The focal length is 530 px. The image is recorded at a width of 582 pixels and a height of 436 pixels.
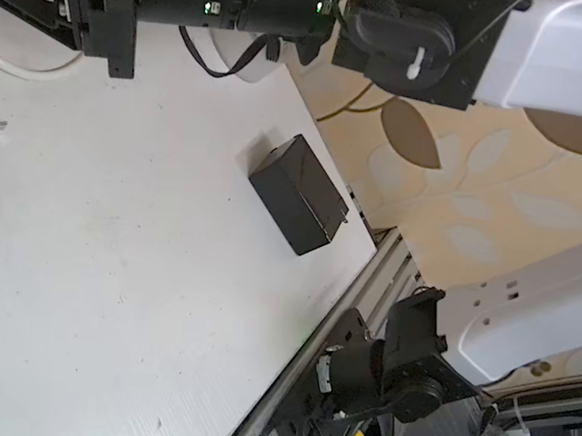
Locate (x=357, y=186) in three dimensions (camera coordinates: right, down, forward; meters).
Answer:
(0.094, -0.045, 0.811)

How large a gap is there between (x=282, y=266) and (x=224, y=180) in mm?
104

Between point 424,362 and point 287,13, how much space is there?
0.940 ft

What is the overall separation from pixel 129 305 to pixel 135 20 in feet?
0.670

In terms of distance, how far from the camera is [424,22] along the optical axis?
273mm

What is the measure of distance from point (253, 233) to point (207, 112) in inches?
4.98

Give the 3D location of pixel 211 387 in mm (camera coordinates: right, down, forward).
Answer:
(-67, 129, 431)

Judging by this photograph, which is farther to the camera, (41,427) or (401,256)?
(401,256)

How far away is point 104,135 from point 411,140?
1.516 ft

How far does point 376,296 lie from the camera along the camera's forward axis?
0.690 metres

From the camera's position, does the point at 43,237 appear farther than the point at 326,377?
No

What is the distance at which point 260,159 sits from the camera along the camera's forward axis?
58.8 cm

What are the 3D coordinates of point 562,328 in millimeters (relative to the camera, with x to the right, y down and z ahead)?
(184, 71, 394)

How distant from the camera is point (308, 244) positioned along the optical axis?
1.875 feet

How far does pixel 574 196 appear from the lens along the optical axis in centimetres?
69.9

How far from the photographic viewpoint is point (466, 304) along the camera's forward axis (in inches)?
17.41

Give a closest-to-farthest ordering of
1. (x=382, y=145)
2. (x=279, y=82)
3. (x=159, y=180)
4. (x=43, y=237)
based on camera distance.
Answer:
(x=43, y=237)
(x=159, y=180)
(x=279, y=82)
(x=382, y=145)

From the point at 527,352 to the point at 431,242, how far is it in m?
0.389

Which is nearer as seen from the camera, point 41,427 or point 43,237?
point 41,427

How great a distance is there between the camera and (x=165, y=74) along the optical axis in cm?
50.7

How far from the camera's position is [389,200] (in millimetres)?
800

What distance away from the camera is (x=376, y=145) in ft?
2.558

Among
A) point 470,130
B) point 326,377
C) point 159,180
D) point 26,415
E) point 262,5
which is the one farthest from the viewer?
point 470,130
